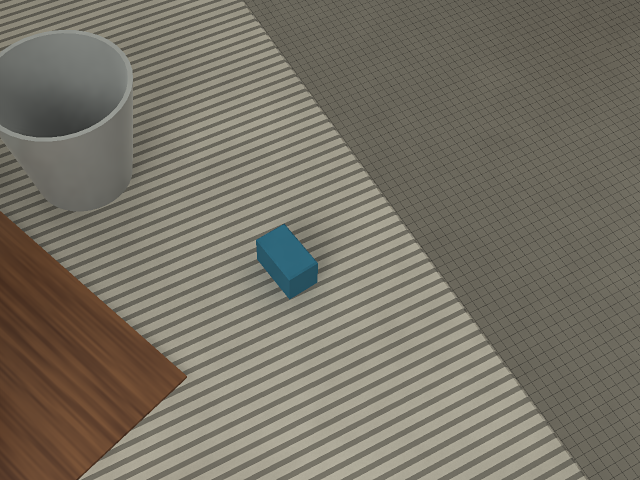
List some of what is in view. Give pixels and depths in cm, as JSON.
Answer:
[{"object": "cup", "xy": [66, 102], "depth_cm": 58.8}]

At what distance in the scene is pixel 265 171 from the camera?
603 mm

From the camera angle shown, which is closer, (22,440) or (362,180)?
(22,440)

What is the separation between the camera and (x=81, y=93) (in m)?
0.584

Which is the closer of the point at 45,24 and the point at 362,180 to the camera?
the point at 362,180

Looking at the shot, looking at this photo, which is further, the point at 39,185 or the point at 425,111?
the point at 425,111

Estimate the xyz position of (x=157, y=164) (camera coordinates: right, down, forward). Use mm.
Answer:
(-112, -52, 604)

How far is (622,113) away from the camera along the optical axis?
1821 mm

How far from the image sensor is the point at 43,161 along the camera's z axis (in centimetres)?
52.2

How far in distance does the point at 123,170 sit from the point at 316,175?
0.129 metres

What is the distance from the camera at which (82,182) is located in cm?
54.8

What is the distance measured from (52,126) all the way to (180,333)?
176mm

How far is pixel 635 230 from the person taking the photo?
1656 millimetres

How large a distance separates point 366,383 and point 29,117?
279mm

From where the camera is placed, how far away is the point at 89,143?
515 mm

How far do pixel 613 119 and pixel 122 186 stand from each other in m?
1.446

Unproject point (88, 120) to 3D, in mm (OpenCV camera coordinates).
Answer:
(-158, -82, 601)

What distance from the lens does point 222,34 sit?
0.677 meters
